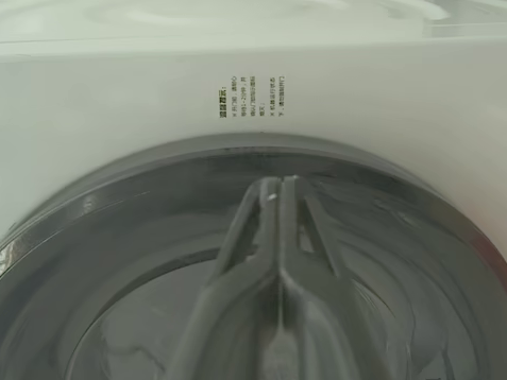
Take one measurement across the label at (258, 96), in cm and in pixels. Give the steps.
Actual size ≈ 5.0 cm
Edge pixels: (217, 96), (285, 96)
Size in pixels = 285 - 217 = 68 px
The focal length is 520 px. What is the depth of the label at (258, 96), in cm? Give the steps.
Depth = focal length · actual size / size in pixels = 520 · 5.0 / 68 = 38.2 cm
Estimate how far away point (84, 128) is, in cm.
37.4
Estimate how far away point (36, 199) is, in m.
0.388
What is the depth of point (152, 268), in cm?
41.5
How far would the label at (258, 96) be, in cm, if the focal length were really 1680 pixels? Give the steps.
Depth = focal length · actual size / size in pixels = 1680 · 5.0 / 68 = 123.5 cm
